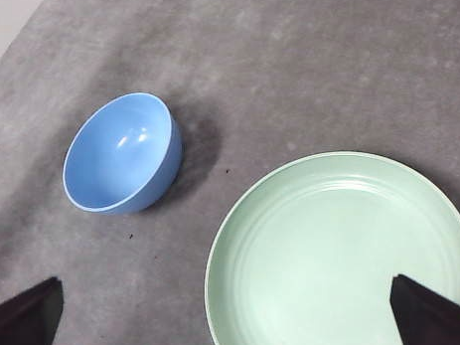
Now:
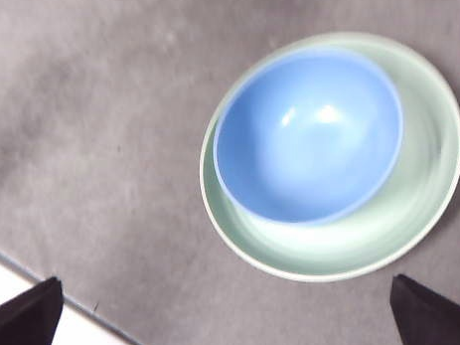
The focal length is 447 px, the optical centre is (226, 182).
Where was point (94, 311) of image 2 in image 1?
out of view
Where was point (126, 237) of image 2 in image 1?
[127, 334]
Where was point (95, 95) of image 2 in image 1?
hidden
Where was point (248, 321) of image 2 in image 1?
out of view
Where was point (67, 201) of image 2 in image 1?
[75, 285]
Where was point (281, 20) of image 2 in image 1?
[302, 123]
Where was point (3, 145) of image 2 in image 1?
[24, 216]
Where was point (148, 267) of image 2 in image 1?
out of view
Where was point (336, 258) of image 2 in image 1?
out of view
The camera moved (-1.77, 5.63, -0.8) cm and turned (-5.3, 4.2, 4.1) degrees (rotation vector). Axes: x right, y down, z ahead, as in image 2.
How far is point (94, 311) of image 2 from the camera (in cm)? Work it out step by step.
In image 1: out of view, so can't triangulate
Depth by eye ~ 40.9 cm
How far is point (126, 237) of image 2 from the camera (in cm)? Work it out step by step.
In image 1: (127, 334)
Lens distortion: small
Without the rotation = (127, 334) rotated by (5.3, -4.2, -4.1) degrees = (105, 299)
Shift in y = 299 - 237 = 62 px
Pixels from centre = 299 - 182 = 117 px
Depth = (focal length * move down - pixels from centre * move ahead) / shift = (447 * 5.63 - 117 * (-0.8)) / 62 = (2516.61 - (-93.6)) / 62 = 2610.21 / 62 = 42.1 cm
